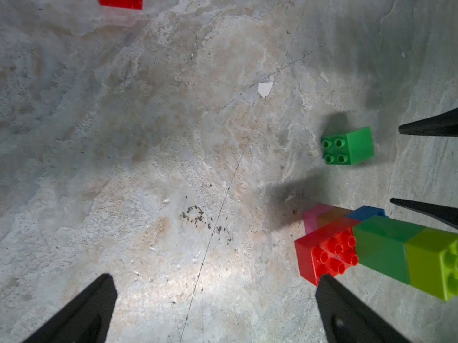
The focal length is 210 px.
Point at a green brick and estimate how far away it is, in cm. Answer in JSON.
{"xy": [383, 234], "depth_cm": 16.8}
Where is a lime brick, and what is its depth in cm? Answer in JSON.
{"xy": [438, 251], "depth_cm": 13.7}
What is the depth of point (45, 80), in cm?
15.4
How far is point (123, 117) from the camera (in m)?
0.173
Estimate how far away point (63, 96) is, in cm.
15.8
